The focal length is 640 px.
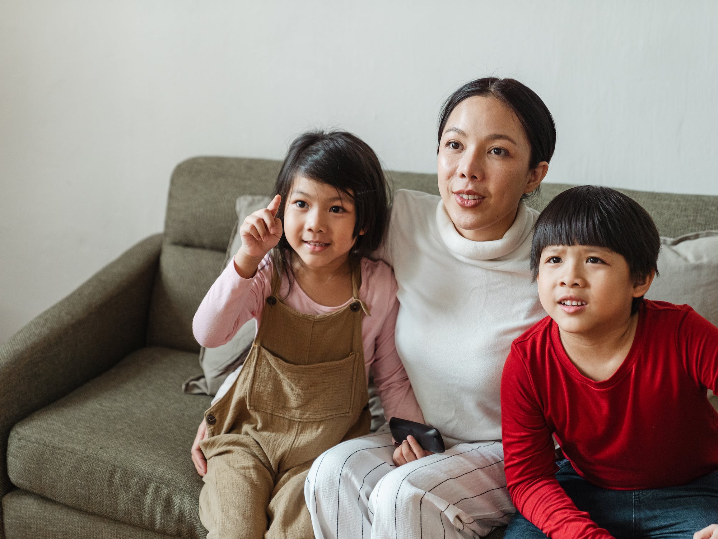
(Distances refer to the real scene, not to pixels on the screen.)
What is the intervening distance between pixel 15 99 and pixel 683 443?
2379 mm

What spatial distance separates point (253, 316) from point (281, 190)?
27cm

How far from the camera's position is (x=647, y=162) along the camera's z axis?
165cm

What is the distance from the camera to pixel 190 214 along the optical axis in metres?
1.93

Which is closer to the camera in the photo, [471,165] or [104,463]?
[471,165]

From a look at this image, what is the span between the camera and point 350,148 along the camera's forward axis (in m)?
1.31

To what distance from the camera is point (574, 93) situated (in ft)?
5.50

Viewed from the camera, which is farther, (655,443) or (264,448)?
(264,448)

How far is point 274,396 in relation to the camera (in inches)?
52.7

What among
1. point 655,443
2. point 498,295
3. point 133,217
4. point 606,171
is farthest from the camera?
point 133,217

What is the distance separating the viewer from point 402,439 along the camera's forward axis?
1.28m

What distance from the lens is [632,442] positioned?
1045mm

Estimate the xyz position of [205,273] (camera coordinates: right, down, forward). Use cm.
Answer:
(-45, 1, 188)

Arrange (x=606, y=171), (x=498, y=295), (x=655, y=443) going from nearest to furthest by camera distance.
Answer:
(x=655, y=443) → (x=498, y=295) → (x=606, y=171)

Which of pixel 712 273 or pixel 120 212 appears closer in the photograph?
pixel 712 273

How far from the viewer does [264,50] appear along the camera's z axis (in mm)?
2022

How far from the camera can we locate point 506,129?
1156 mm

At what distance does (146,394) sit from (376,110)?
3.35 feet

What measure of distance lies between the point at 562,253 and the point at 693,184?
2.67 feet

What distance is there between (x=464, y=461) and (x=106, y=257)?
5.62 feet

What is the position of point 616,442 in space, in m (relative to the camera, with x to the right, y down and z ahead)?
(0.43, 0.29, 1.06)

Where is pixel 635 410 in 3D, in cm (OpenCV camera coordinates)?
(45, 23, 103)

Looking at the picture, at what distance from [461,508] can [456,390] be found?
9.4 inches
